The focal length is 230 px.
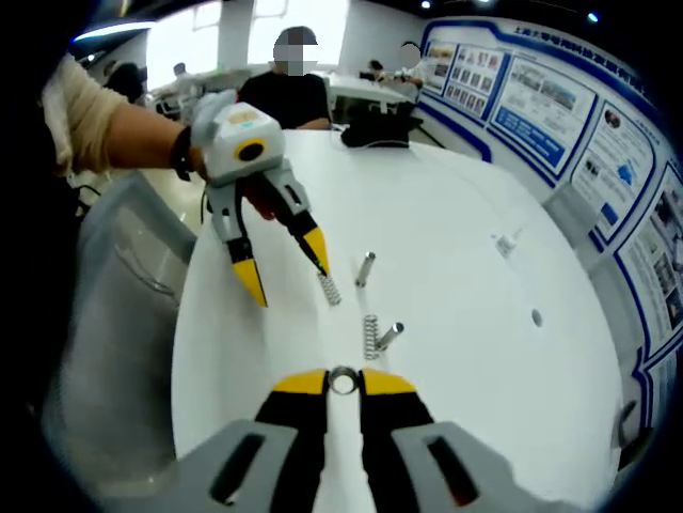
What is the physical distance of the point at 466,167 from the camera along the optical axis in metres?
0.67

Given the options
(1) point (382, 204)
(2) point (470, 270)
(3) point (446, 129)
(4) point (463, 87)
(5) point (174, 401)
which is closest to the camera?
(5) point (174, 401)

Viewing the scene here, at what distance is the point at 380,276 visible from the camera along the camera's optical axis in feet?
1.03

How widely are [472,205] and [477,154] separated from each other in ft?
8.23

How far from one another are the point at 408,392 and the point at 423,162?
2.164 ft

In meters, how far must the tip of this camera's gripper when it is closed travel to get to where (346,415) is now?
0.12

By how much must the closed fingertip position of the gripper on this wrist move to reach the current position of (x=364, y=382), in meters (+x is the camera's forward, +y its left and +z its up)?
(-0.028, -0.005, 0.005)

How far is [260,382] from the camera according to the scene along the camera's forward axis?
0.20 metres

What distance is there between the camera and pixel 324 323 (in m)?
0.26

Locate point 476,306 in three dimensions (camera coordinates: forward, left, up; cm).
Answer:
(30.8, -20.8, -6.7)

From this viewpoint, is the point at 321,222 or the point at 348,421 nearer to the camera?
the point at 348,421

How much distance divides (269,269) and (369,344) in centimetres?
16.2

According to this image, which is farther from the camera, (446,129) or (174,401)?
(446,129)

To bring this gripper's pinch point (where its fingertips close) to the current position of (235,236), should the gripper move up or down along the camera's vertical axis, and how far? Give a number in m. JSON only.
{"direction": "up", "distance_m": 0.087}

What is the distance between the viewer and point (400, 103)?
183.7cm

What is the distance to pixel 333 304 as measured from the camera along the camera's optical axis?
276 millimetres

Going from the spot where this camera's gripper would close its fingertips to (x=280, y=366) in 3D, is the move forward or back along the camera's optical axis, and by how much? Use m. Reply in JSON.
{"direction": "forward", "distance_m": 0.093}

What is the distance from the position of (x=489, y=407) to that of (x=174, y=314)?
494 millimetres

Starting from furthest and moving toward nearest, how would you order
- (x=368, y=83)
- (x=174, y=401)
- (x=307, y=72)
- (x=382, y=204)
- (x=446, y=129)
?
(x=446, y=129)
(x=368, y=83)
(x=307, y=72)
(x=382, y=204)
(x=174, y=401)

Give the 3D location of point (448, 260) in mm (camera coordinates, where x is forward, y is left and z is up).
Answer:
(358, -178, 6)

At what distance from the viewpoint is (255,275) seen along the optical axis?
7.58 inches

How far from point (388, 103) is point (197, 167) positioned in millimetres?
2243

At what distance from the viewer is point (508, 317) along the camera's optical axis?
302 mm

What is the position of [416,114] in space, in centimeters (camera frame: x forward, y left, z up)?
(333.8, -132.0, 274.5)

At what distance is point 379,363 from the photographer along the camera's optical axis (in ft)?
0.78

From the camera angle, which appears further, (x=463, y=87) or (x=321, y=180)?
(x=463, y=87)

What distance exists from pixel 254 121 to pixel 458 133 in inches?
131.06
